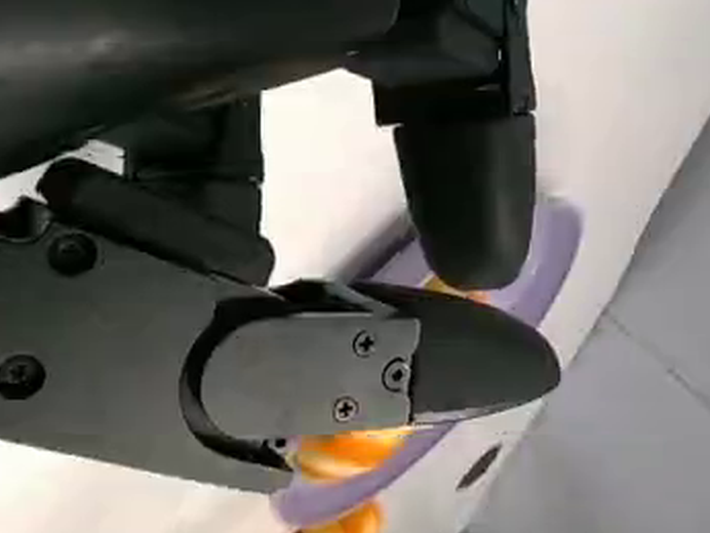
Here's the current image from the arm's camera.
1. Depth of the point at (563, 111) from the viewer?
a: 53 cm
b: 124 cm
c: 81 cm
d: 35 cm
d: 35 cm
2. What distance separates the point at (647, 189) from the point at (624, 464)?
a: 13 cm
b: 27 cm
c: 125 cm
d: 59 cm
b: 27 cm
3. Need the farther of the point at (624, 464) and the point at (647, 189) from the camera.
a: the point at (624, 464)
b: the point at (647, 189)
a: the point at (624, 464)
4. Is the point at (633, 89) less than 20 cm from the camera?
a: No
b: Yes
a: No
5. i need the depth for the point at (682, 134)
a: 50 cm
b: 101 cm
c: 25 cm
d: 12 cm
a: 50 cm
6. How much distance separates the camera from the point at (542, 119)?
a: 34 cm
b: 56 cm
a: 34 cm
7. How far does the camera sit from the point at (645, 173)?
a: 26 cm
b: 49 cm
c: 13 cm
b: 49 cm
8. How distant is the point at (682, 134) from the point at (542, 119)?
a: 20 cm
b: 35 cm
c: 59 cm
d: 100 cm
a: 20 cm
